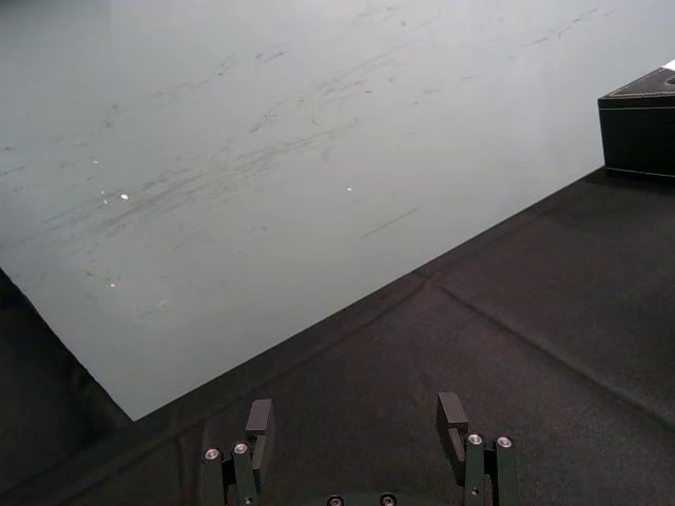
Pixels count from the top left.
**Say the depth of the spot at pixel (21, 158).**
22.9 in

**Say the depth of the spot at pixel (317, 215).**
27.5 in

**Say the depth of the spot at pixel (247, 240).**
26.7 in

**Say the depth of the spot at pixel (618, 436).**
10.1 in

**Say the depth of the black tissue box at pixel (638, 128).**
19.3 in

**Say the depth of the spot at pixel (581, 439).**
10.7 in

